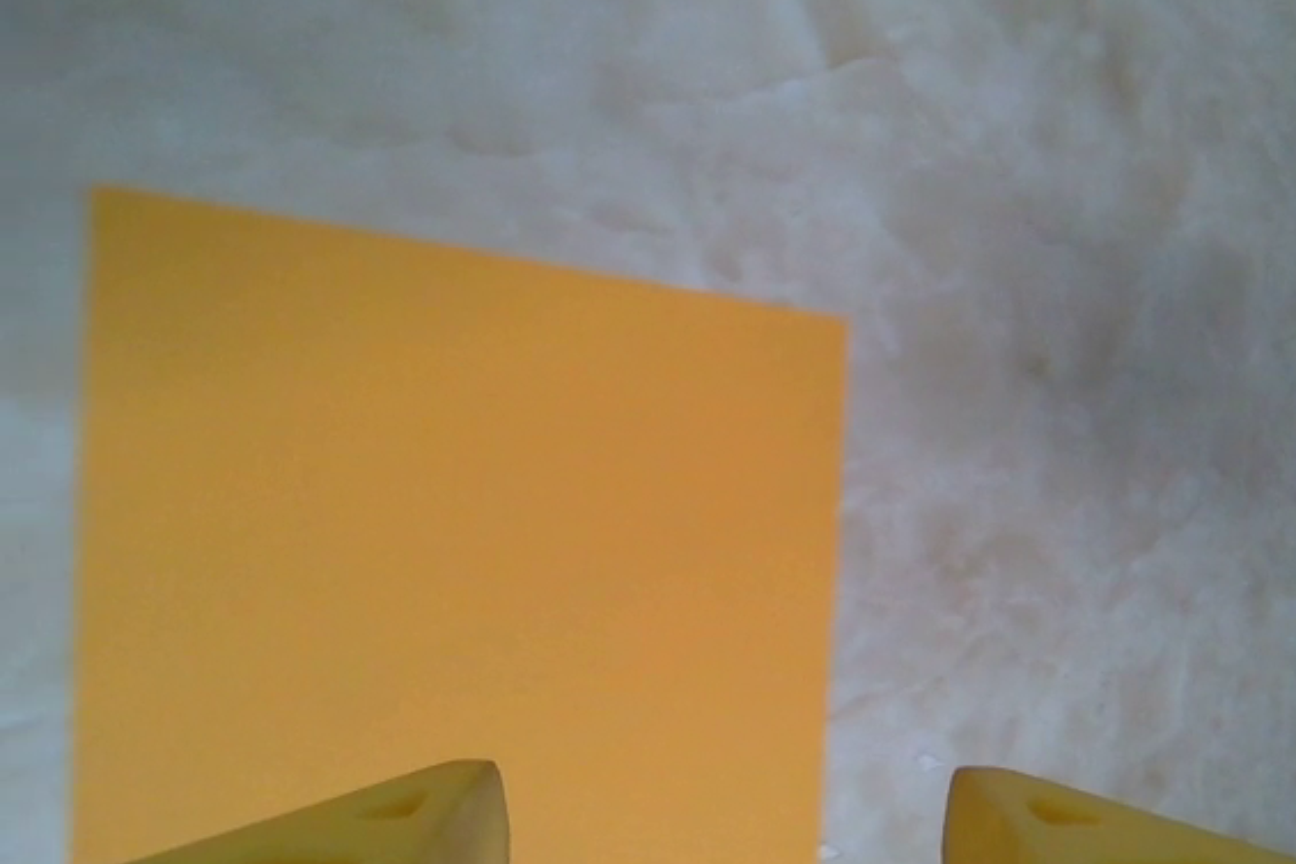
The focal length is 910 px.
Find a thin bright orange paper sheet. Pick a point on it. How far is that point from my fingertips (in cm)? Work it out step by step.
Where the fingertips would meet: pixel (726, 808), depth ~ 9.4 cm
Thin bright orange paper sheet: pixel (430, 505), depth ~ 20.2 cm
Ahead = object depth - fingertip depth = 20.2 - 9.4 = 10.8 cm
Right of the fingertips ~ -6.6 cm
Down from the fingertips ~ -2.9 cm
Total distance = sqrt(ahead**2 + right**2 + down**2) = sqrt(10.8**2 + (-6.6)**2 + (-2.9)**2) = 13.0 cm
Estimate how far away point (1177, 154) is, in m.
0.401
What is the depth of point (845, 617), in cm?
28.6
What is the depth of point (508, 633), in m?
0.216
